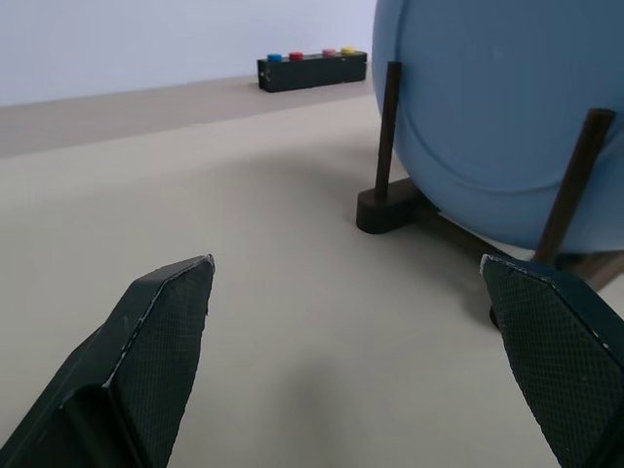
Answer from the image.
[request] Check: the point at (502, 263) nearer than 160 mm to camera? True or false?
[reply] True
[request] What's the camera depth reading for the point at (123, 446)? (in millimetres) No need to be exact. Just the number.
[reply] 59
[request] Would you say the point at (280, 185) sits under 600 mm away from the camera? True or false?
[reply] True
